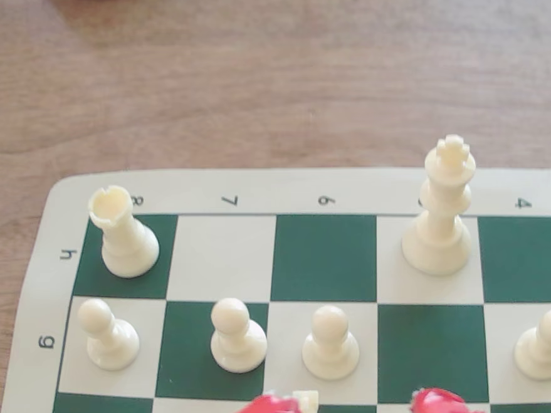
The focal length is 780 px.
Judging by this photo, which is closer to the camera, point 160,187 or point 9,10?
point 160,187

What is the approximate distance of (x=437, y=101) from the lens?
320 millimetres

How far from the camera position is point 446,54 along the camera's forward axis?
0.34m

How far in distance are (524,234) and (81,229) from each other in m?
0.17

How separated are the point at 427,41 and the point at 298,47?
0.194ft

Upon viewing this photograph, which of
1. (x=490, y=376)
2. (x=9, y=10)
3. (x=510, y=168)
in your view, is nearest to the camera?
(x=490, y=376)

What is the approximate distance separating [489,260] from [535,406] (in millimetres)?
59

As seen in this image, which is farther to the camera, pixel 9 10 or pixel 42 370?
pixel 9 10

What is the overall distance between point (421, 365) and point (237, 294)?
69mm

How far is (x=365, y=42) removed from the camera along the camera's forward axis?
0.34m

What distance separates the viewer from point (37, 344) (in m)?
0.27

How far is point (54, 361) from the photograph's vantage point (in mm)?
263

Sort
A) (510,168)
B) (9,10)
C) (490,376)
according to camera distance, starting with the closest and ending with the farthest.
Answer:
(490,376) < (510,168) < (9,10)

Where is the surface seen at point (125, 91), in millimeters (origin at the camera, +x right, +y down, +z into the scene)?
(-68, -53, 340)

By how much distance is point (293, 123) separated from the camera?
31.9 centimetres

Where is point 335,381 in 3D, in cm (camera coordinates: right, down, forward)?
(1.9, 5.8, 25.0)

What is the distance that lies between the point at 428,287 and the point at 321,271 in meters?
0.04

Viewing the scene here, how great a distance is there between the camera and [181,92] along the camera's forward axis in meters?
0.34

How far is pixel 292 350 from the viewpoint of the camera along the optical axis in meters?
0.26

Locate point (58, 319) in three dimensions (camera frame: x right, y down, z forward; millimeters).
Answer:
(-80, 40, 272)

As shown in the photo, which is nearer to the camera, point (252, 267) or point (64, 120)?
point (252, 267)

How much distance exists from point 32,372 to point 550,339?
0.18 meters

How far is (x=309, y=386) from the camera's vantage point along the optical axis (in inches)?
9.83
